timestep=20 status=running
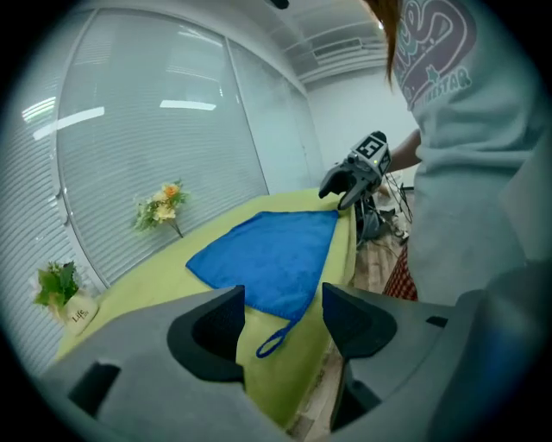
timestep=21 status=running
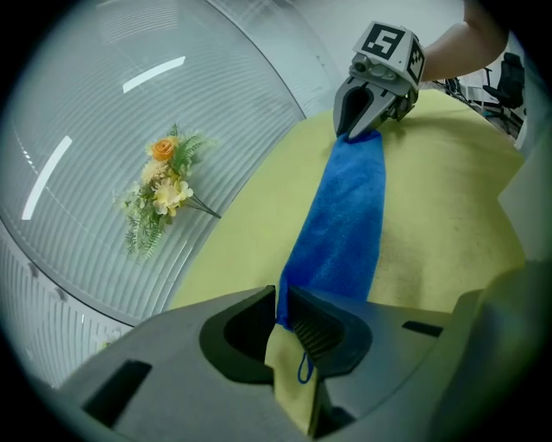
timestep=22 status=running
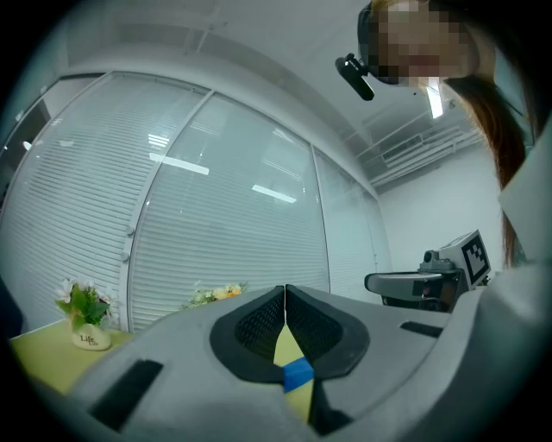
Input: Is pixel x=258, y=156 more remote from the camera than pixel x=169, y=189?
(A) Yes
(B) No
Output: A
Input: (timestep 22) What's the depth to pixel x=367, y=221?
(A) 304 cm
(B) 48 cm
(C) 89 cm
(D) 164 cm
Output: D
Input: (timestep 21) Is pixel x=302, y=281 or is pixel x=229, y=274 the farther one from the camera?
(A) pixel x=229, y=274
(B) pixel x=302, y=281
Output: A
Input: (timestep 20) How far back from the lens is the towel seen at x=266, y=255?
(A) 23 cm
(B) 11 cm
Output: A
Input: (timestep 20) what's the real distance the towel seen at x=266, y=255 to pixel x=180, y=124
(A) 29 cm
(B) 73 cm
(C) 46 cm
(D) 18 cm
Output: B
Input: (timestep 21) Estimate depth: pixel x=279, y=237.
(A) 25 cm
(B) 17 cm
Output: B
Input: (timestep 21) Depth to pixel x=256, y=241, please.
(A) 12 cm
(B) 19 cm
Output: B
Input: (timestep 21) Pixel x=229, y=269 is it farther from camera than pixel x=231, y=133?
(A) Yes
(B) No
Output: B
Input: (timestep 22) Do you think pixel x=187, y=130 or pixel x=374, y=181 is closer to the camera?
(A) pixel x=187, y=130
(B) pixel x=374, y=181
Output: A
